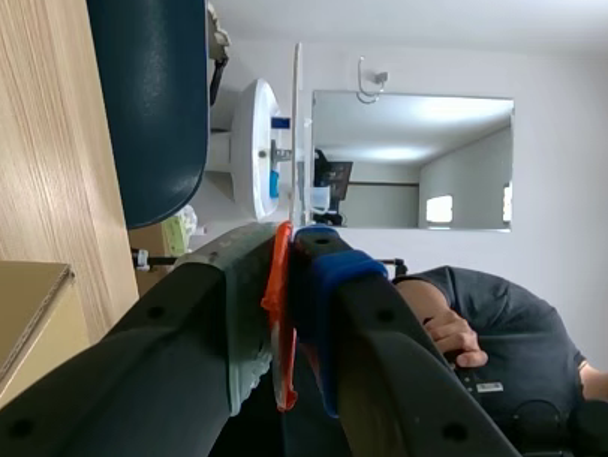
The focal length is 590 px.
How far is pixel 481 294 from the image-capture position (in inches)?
41.22

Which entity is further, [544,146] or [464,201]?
[464,201]

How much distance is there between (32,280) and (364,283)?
13.0 centimetres

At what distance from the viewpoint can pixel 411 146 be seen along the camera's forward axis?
2.793 meters

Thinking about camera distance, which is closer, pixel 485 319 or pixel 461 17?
pixel 485 319

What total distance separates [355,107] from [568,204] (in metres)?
1.046

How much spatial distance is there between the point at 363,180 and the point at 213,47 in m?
0.990

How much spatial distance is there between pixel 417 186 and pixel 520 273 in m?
0.641

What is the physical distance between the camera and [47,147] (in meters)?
0.409

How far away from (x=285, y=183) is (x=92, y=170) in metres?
2.047

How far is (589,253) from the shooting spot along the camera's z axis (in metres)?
2.534

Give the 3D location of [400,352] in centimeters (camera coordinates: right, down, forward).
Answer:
(1.3, 1.6, 7.7)

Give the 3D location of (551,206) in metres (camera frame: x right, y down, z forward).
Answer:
(1.107, -0.100, 2.546)

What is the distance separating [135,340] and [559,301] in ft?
8.990

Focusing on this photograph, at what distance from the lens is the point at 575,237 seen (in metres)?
2.539

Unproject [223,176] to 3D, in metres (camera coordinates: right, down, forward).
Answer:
(-0.327, -0.216, 2.452)

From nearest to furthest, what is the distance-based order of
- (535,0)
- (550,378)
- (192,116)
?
(192,116), (550,378), (535,0)

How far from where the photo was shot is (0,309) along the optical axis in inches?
6.89

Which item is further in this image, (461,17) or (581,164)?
(581,164)

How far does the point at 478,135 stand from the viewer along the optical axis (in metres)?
2.741

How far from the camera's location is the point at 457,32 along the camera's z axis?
2.399m

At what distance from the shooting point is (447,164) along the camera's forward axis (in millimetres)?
2793

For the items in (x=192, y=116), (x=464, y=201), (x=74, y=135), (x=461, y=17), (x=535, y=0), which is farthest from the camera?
(x=464, y=201)
